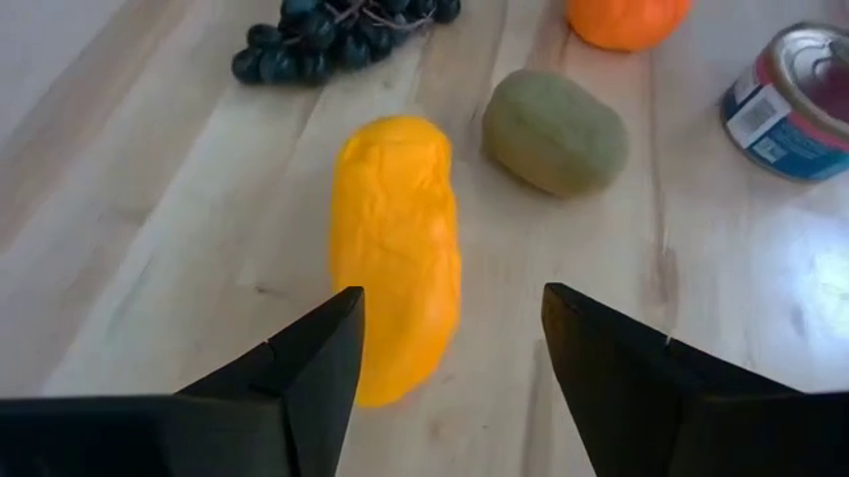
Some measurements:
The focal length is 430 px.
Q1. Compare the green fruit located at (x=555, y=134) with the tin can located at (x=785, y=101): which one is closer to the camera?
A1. green fruit

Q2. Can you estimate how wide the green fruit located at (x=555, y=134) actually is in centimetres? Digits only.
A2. 6.7

